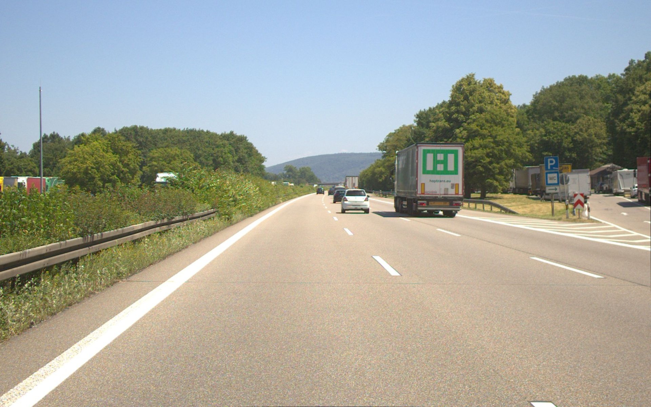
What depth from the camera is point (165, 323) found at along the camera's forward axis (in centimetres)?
1279

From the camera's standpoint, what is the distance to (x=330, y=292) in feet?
55.2

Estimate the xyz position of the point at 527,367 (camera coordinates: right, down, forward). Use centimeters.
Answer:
(176, 143, 999)

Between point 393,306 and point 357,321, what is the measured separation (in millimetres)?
1796

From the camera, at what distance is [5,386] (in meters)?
8.74

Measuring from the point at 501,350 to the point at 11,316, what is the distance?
490 cm

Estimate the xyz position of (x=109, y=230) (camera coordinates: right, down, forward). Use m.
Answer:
(-3.59, 0.51, 19.50)

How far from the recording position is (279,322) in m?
13.2

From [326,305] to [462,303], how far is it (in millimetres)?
1884

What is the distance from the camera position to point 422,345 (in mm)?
11299

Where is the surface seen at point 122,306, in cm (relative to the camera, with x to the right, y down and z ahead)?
(-252, 133, 1459)

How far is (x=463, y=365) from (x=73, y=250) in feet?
28.3

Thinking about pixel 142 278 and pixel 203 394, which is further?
pixel 142 278

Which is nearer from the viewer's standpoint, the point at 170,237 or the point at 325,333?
the point at 325,333

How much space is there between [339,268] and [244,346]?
34.7 feet

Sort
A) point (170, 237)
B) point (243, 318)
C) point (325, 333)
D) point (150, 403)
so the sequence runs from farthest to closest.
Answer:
point (170, 237) → point (243, 318) → point (325, 333) → point (150, 403)

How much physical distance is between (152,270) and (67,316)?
7228 millimetres

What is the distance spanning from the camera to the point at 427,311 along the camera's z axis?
47.1 ft

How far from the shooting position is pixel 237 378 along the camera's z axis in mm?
9213

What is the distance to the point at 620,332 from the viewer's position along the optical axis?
12.5 m

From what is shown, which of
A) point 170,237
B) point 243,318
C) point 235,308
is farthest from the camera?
point 170,237

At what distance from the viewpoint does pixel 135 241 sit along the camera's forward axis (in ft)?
72.0

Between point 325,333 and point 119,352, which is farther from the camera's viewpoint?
point 325,333
